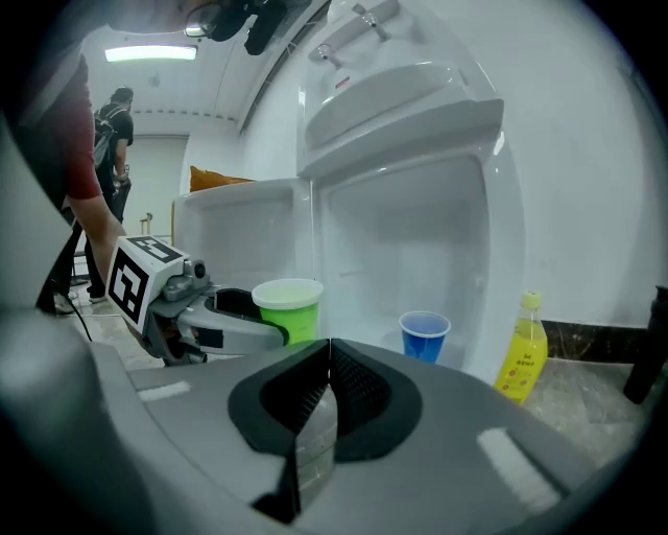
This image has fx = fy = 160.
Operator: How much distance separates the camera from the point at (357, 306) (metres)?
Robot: 0.347 m
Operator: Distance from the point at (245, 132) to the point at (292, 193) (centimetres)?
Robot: 344.6 cm
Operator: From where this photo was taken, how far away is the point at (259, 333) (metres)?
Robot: 0.121 m
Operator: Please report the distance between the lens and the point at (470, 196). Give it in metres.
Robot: 0.216 m
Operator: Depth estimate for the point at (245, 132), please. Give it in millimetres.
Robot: 2281 mm
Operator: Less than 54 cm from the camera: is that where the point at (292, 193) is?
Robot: Yes
